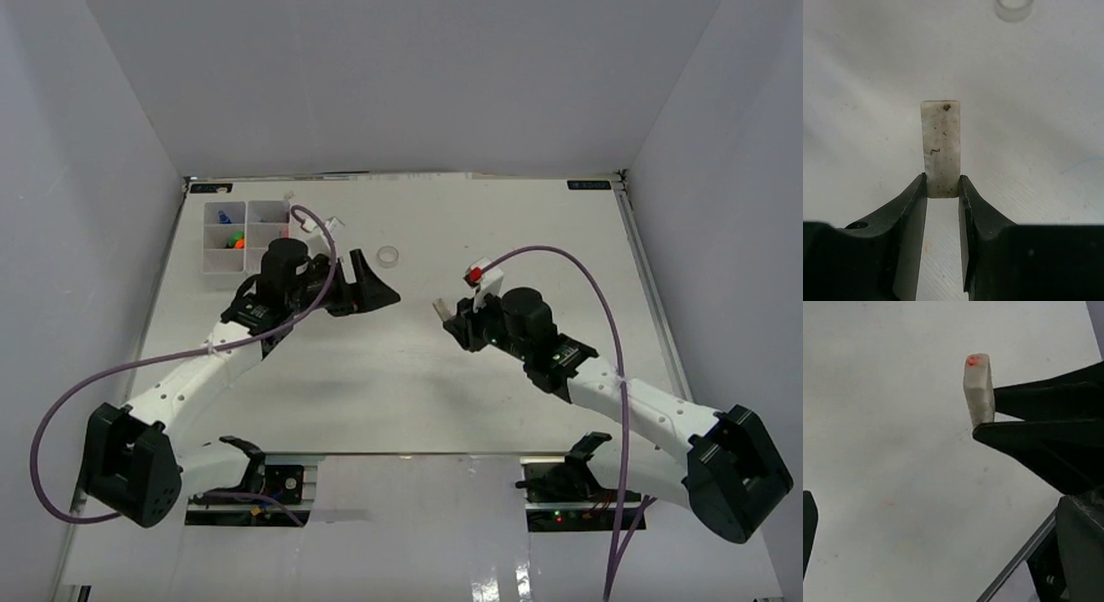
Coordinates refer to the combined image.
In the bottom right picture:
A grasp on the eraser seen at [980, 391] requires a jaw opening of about 16 mm.
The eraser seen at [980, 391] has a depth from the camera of 236 mm.
